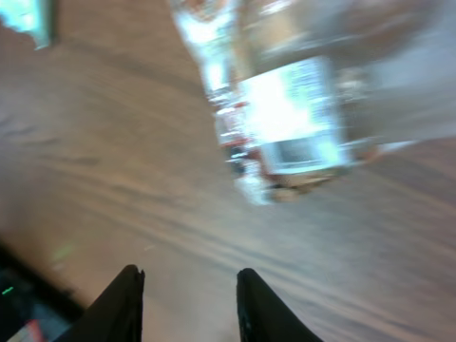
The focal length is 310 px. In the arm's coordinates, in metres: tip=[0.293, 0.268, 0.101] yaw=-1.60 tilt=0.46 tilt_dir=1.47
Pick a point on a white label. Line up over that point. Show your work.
White label: at (292, 115)
Going straight down, the gripper lands at: (268, 181)
Gap right in the image: about 0.011 m
Gap up in the image: about 0.038 m
Image right, in the arm's axes = (cos(yaw), sin(yaw)) = (cos(-1.60), sin(-1.60)) = (-0.029, -1.000)
Image up, in the arm's axes = (-sin(yaw), cos(yaw)) = (1.000, -0.029)
Move = gap right * image right + gap up * image up = 0.011 * (-0.029, -1.000) + 0.038 * (1.000, -0.029) = (0.038, -0.012) m
Target = tip + move = (0.293, 0.268) + (0.038, -0.012) = (0.331, 0.256) m
Length of the move = sqrt(0.038^2 + (-0.012)^2) = 0.040 m
Lined up already (within 0.02 m)? 0.040 >= 0.02, so no
